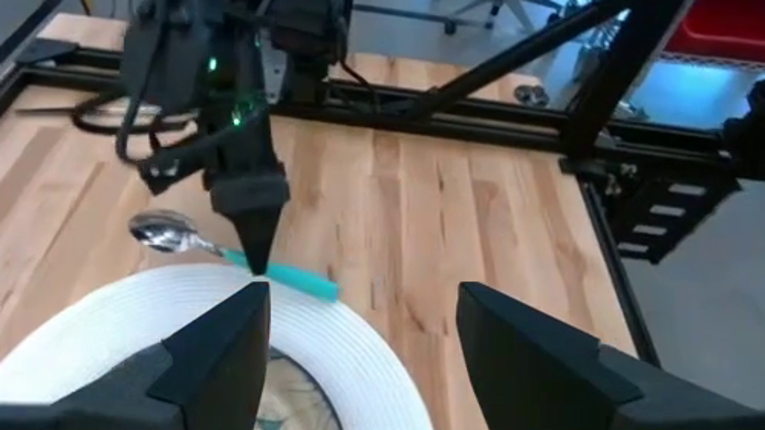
Operator: At what distance from the camera does the teal handle @ 308,282 appear?
A) 312 mm
B) 473 mm
Robot: B
Operator: Measure the sideways offset of the teal handle @ 308,282 from the jaws.
A) right 26 mm
B) left 26 mm
Robot: B
